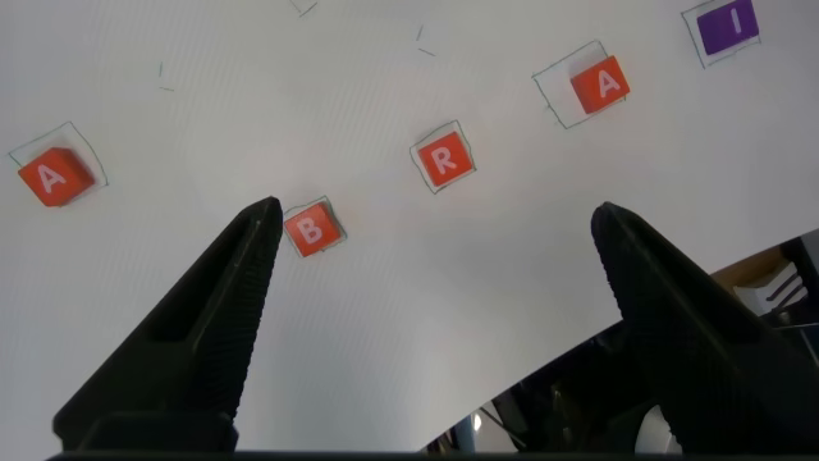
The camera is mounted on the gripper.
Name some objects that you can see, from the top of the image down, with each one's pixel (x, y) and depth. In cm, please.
- purple letter block: [732, 23]; 29.5 cm
- red letter block: [598, 87]; 29.3 cm
- red letter block: [444, 160]; 29.2 cm
- red letter block: [56, 176]; 27.7 cm
- red letter block: [314, 229]; 29.3 cm

